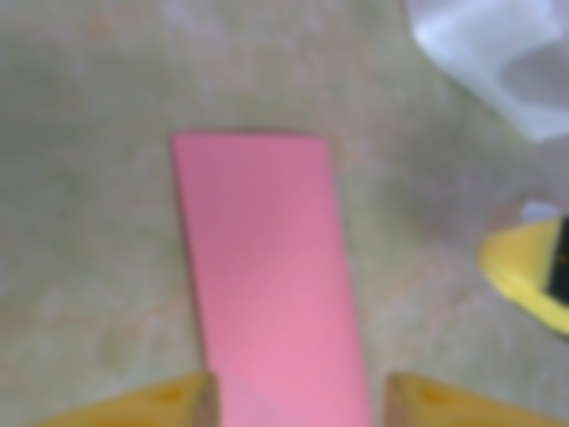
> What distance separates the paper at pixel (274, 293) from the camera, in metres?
0.234 m
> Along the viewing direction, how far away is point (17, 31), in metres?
0.177 m
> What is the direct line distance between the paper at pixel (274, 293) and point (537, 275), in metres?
0.125 m
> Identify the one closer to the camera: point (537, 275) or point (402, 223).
point (537, 275)
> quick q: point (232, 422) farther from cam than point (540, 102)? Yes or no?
no
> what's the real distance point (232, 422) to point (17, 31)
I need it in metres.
0.182 m
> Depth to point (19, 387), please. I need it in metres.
0.159 m
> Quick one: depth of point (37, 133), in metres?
0.176 m
